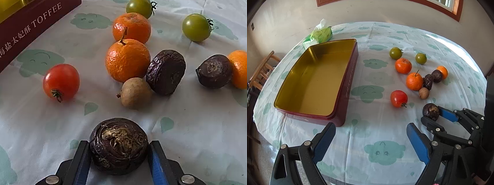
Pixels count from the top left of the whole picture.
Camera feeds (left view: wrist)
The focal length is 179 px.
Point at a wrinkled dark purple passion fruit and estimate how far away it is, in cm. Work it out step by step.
Pixel: (118, 145)
Opposite edges: (90, 149), (148, 143)
Apparent size = sqrt((148 - 90)**2 + (149 - 143)**2) = 58 px
Physical size ~ 3.7 cm
Distance = focal length * physical size / apparent size = 179 * 3.7 / 58 = 11.4 cm
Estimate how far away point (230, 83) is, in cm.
16.2
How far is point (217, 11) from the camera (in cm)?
26.2
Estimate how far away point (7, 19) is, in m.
0.159
